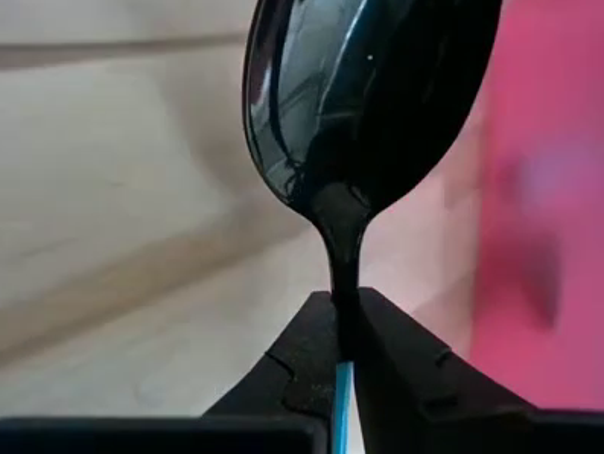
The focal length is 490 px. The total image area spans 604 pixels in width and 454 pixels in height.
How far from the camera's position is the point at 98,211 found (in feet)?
0.255

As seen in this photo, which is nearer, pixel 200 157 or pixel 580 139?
pixel 200 157

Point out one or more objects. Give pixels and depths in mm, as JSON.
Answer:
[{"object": "black spoon", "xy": [370, 83], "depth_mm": 91}]

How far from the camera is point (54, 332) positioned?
3.06 inches

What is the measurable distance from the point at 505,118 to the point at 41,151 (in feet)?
0.449

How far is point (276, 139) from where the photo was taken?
0.298ft

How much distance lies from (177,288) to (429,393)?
0.166 ft

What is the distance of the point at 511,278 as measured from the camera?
0.176 metres

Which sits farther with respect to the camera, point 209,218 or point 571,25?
point 571,25

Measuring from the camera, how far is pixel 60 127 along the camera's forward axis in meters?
0.071

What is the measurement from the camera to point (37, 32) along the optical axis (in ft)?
0.214

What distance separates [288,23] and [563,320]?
0.452 ft

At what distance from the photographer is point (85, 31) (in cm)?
7.0

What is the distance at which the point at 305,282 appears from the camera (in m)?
0.118

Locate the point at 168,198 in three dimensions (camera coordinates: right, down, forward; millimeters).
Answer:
(-24, -5, 86)

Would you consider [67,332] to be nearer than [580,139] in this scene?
Yes

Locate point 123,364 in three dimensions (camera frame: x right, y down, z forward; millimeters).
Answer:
(-32, 25, 88)
